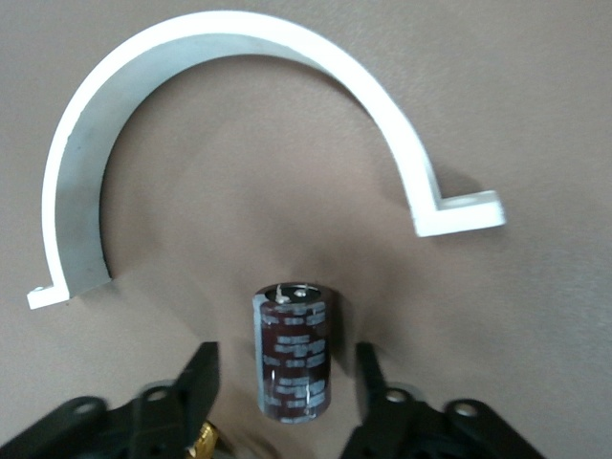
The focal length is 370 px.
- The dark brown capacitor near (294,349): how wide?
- ~1.1in.
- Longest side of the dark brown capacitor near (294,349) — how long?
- ~2.1in.
